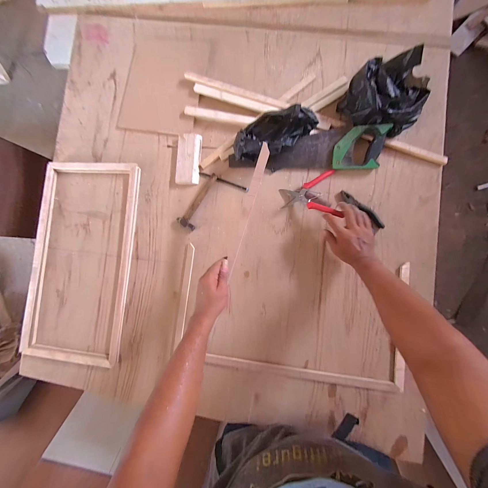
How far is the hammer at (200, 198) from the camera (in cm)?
65.4
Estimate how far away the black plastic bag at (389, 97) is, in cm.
56.5
